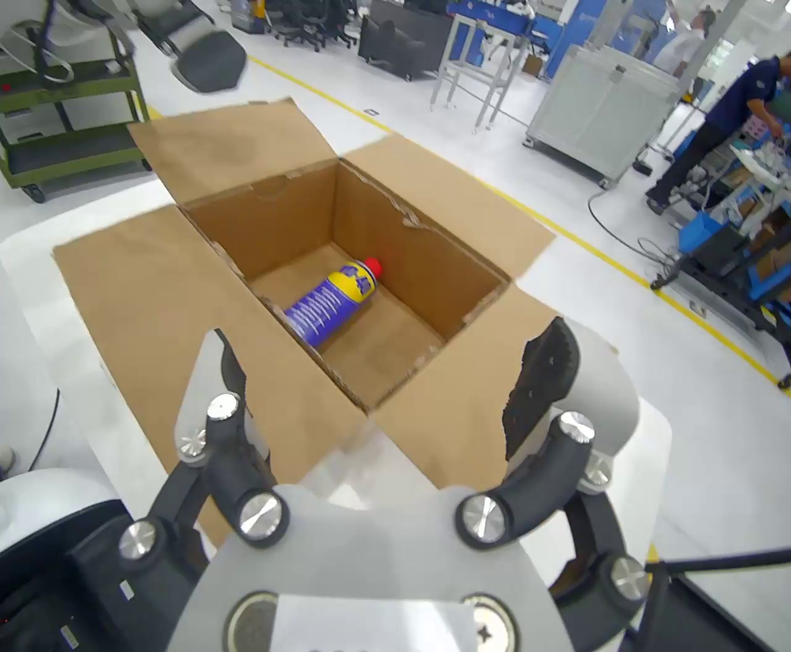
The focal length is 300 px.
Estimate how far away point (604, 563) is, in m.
0.060
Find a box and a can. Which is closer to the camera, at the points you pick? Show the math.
Box: pixel (395, 395), depth ~ 23.5 cm
Can: pixel (335, 300), depth ~ 39.0 cm
Comparison: 23.5 < 39.0
Closer to the camera: box
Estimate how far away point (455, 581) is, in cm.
5.2
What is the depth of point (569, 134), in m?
2.737
